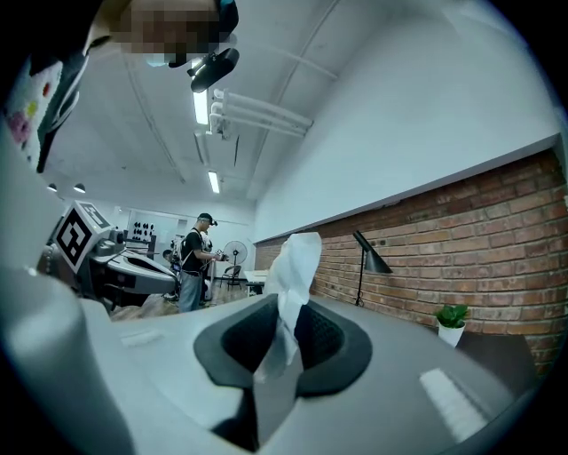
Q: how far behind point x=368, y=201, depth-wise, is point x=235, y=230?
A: 3.95 m
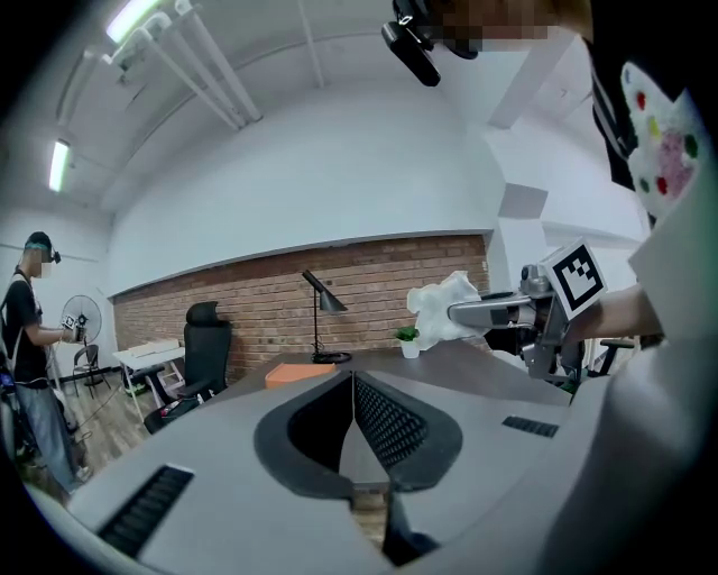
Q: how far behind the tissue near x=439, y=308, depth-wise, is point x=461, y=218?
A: 0.69 m
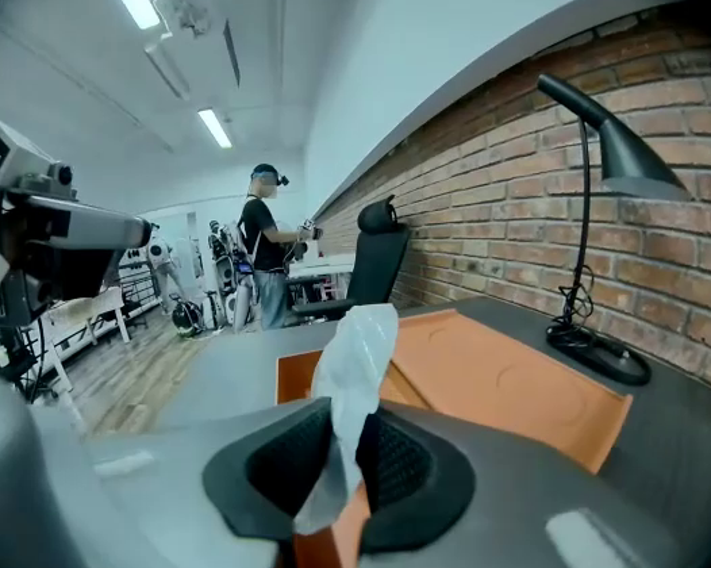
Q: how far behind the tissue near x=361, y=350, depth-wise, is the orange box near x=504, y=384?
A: 0.06 m
